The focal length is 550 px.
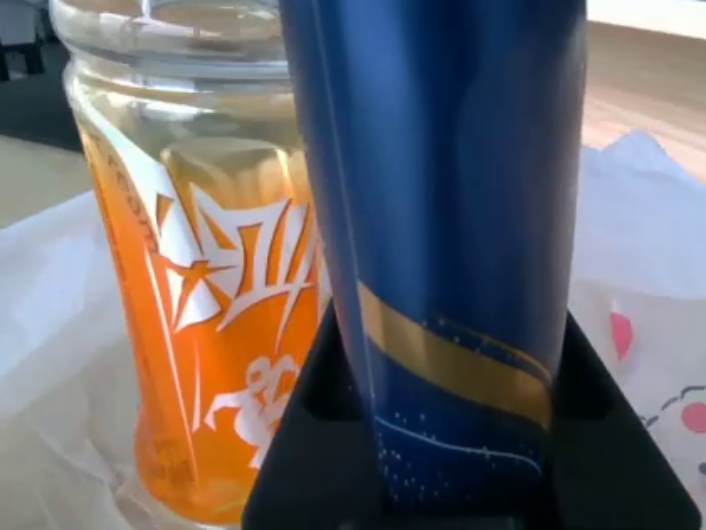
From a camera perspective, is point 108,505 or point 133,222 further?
point 108,505

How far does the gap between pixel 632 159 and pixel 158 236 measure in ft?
0.46

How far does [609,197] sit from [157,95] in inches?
4.68

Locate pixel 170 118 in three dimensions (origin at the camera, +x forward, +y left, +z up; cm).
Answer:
(10.2, 3.2, 2.6)

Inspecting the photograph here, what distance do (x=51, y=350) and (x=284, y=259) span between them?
9.8 cm

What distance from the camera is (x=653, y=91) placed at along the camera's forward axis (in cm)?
35.8

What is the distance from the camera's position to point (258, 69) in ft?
0.33

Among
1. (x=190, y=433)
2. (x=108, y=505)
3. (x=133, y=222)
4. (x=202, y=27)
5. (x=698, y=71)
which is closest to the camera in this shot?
(x=202, y=27)

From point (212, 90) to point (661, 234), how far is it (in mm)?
128

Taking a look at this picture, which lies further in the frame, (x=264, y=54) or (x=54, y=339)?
(x=54, y=339)

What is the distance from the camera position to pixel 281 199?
0.380 ft

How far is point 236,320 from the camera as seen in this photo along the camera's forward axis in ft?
0.42

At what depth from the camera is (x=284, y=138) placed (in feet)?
0.36

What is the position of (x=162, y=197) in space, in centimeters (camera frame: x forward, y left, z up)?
(11.0, 3.6, 1.3)

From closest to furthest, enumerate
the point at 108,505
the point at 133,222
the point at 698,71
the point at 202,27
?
the point at 202,27 < the point at 133,222 < the point at 108,505 < the point at 698,71

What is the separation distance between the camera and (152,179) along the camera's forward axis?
10.8 centimetres

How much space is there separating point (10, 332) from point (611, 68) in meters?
0.38

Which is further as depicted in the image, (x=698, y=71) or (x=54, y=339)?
(x=698, y=71)

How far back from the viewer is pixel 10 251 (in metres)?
0.18

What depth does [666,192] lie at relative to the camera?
15.6 centimetres

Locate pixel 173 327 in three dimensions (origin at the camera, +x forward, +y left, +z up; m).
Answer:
(0.129, 0.040, -0.014)

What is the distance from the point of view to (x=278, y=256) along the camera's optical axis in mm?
124
